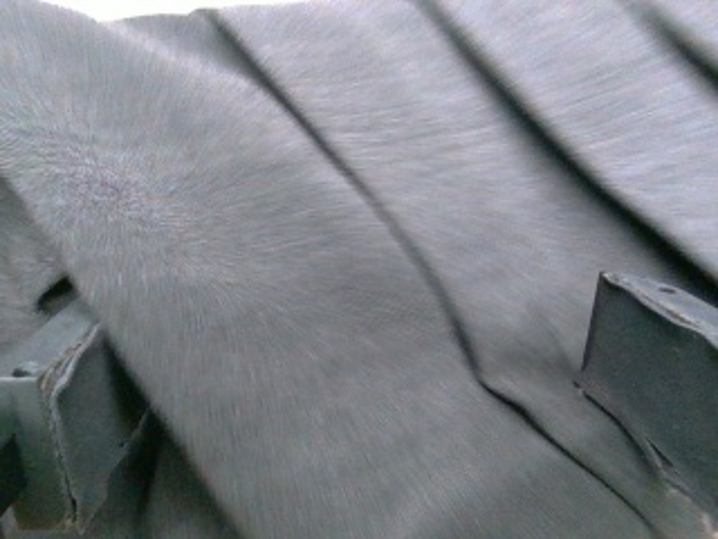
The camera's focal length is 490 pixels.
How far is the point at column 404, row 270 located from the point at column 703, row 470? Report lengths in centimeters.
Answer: About 6.2 cm apart.
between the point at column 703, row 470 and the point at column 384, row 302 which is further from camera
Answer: The point at column 384, row 302 is further away.
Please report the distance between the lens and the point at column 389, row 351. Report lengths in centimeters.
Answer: 10.4 cm, roughly.
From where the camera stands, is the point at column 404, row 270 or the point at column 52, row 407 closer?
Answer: The point at column 52, row 407 is closer to the camera.
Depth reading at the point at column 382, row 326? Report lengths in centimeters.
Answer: The depth is 10.5 cm.
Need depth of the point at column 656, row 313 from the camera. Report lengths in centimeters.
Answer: I'd estimate 8.1 cm.
